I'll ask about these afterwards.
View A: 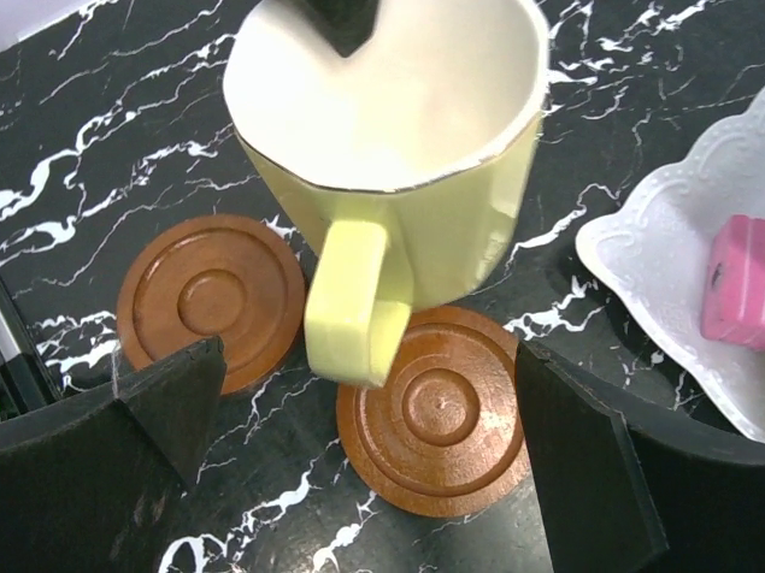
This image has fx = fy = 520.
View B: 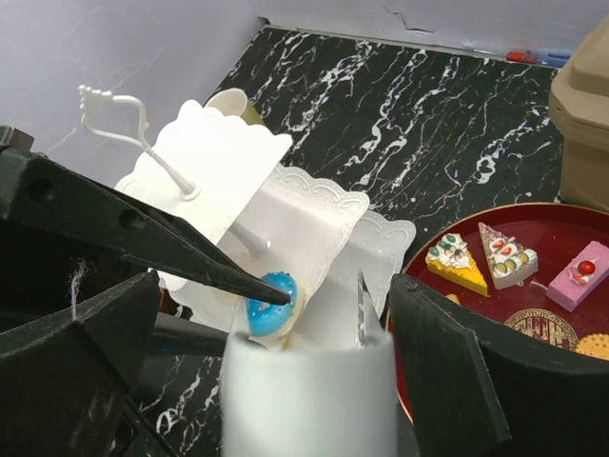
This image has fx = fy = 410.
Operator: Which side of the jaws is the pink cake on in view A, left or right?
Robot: right
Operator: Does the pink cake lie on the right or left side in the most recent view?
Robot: right
